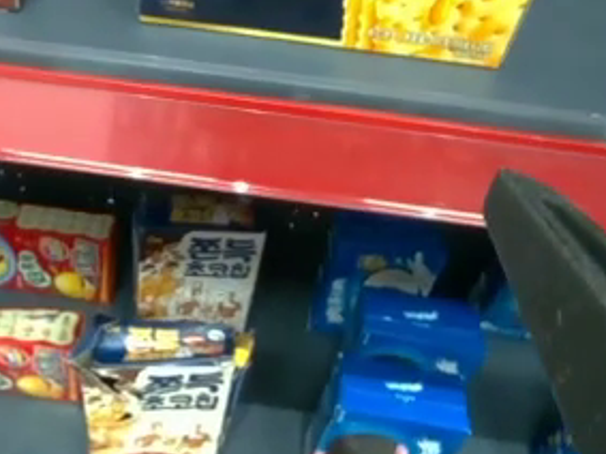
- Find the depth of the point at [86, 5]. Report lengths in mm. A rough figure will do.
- Maybe 304 mm.
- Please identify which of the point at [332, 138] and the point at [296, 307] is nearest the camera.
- Looks like the point at [332, 138].
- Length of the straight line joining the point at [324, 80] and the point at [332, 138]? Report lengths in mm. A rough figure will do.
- They're about 25 mm apart.
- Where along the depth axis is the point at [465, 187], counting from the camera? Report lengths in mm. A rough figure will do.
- 302 mm.
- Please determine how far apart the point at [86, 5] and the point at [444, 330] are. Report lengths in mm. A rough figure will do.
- The distance is about 377 mm.
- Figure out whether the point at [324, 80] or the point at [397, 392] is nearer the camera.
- The point at [324, 80] is in front.
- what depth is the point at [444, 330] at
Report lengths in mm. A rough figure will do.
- About 567 mm.
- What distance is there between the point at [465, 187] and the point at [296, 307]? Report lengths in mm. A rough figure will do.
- Around 417 mm, point to point.
